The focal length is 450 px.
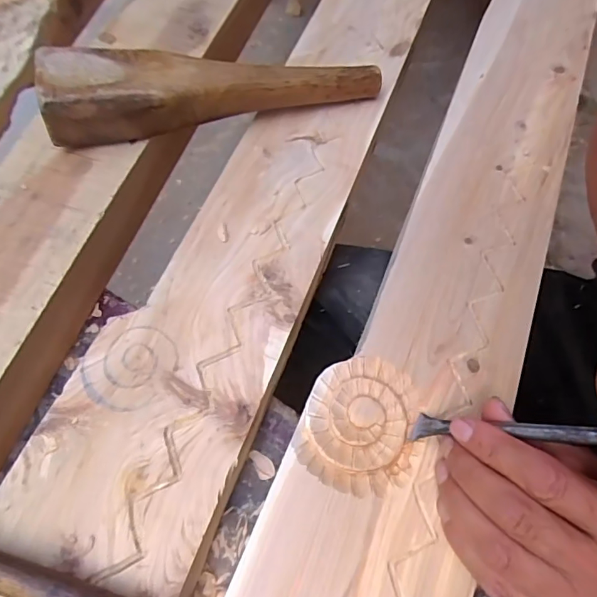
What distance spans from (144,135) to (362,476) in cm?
29.8

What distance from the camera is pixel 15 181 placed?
34.2 cm

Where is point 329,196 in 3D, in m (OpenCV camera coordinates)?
(0.025, -0.082, 0.365)

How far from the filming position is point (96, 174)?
1.144ft

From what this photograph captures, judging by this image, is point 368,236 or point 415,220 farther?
point 368,236

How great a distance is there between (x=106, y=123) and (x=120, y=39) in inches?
5.86

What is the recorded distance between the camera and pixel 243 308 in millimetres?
312

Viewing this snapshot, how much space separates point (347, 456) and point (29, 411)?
22.3 cm

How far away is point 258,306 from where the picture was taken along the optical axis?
1.030ft

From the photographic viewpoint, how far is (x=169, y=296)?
31.5 cm

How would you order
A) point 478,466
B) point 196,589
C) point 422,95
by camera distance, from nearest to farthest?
point 478,466 → point 196,589 → point 422,95

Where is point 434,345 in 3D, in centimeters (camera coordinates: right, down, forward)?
(9.1, 3.1, 30.4)

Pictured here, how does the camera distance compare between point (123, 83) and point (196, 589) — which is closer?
point (196, 589)

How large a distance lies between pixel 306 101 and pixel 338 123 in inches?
1.35

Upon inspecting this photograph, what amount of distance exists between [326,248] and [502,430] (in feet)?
0.563

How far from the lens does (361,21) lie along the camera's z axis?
1.591 ft

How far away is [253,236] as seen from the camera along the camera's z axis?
342 millimetres

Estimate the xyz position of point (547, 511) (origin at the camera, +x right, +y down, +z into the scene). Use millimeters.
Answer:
(115, 99, 210)

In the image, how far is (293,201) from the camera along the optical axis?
0.362m

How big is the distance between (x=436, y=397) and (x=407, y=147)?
1083 millimetres

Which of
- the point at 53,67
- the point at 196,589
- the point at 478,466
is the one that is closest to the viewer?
the point at 478,466

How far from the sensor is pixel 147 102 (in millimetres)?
336
